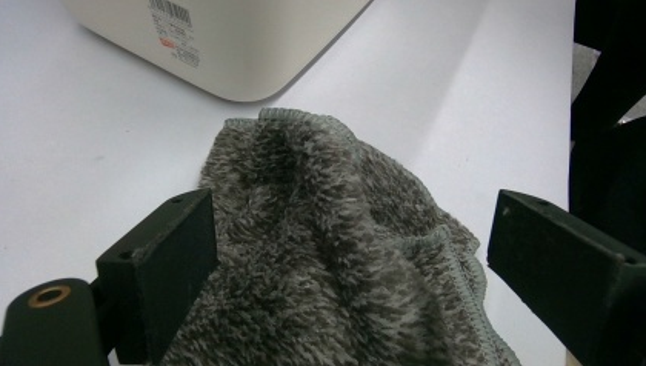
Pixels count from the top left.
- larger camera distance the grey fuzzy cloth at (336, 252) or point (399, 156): point (399, 156)
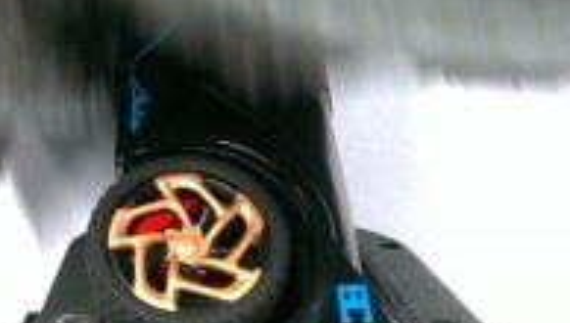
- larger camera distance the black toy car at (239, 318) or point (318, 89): point (318, 89)
